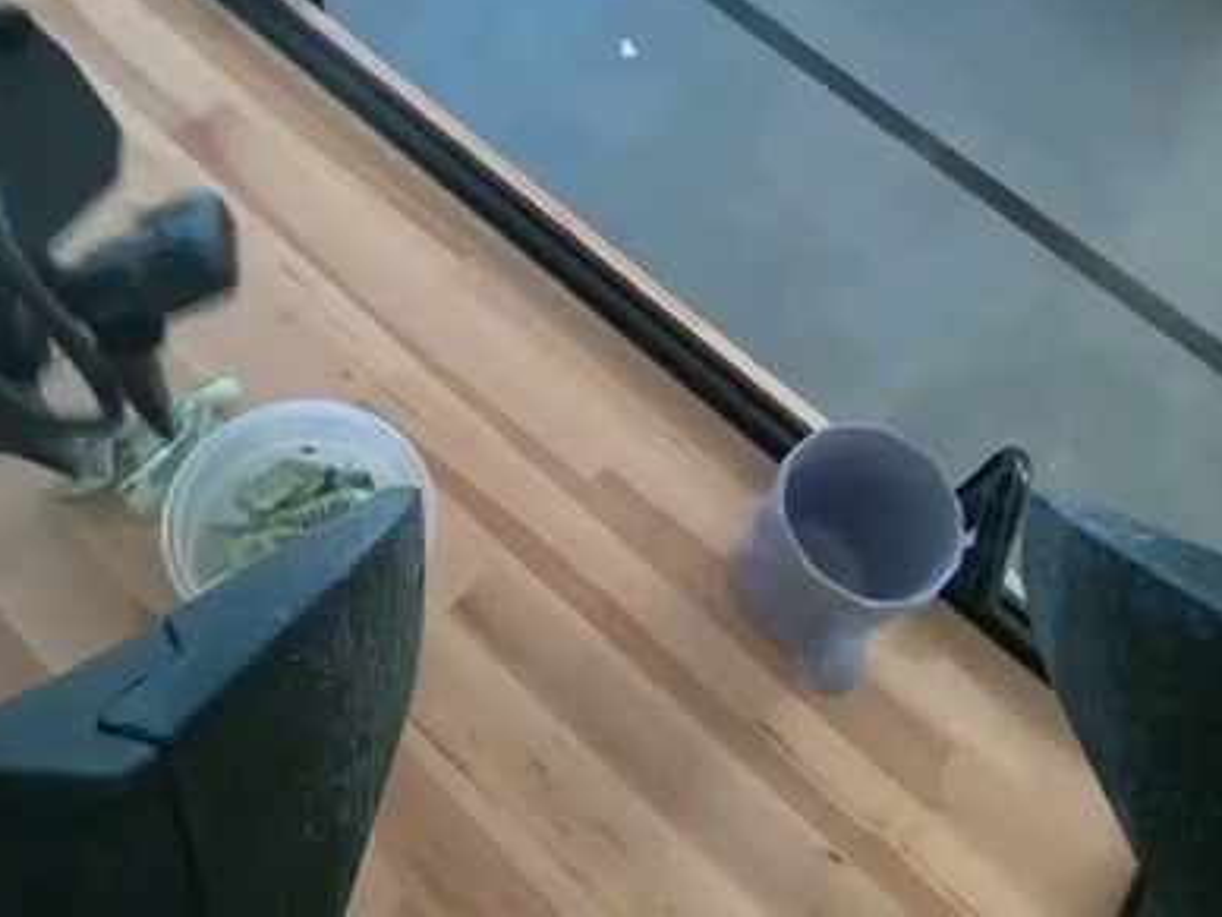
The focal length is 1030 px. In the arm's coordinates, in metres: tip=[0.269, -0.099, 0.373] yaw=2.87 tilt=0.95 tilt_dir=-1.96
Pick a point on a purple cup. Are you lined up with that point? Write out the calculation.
Purple cup: at (842, 543)
Spot straight below the gripper: (512, 893)
Offset right in the picture: about 0.150 m
Offset up in the picture: about 0.157 m
Picture right, in the arm's axes = (cos(yaw), sin(yaw)) = (cos(2.87), sin(2.87)) = (-0.963, 0.268)
Picture up, in the arm's axes = (-sin(yaw), cos(yaw)) = (-0.268, -0.963)
Move = offset right * picture right + offset up * picture up = 0.150 * (-0.963, 0.268) + 0.157 * (-0.268, -0.963) = (-0.187, -0.111) m
Goal = tip + move = (0.269, -0.099) + (-0.187, -0.111) = (0.082, -0.210) m
Distance to move = sqrt((-0.187)^2 + (-0.111)^2) = 0.217 m
Lined up (within 0.02 m)? 0.217 >= 0.02, so no
